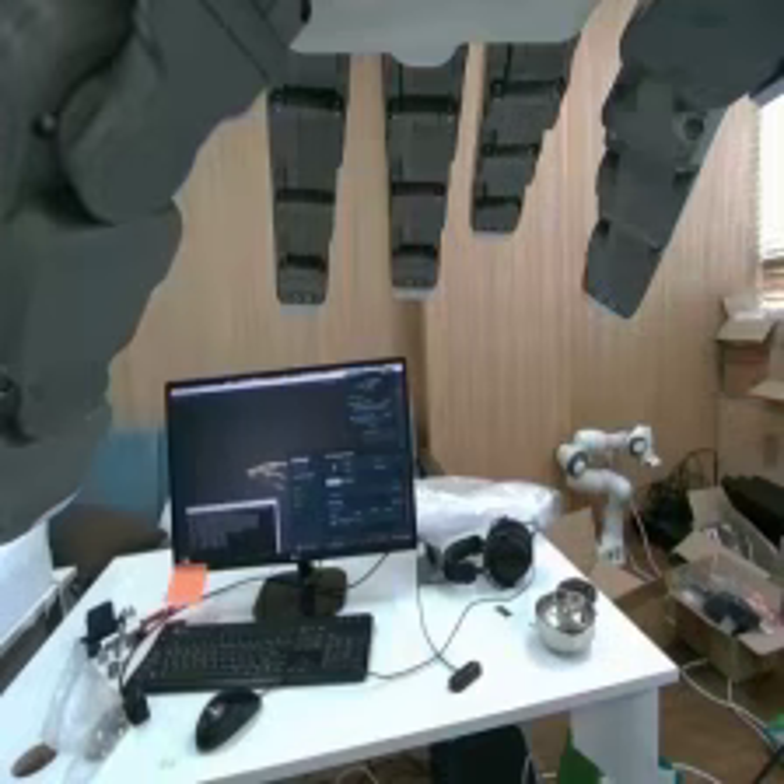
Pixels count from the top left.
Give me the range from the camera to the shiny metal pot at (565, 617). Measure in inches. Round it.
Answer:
35 inches from the camera.
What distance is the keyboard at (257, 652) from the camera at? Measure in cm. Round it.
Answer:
I'd estimate 91 centimeters.
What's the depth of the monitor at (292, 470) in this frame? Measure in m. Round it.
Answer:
The camera is 1.06 meters from the monitor at (292, 470).
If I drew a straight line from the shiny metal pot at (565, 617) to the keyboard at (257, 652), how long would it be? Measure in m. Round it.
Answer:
I'd say 0.58 meters.
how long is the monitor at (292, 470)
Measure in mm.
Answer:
It measures roughly 532 millimeters.
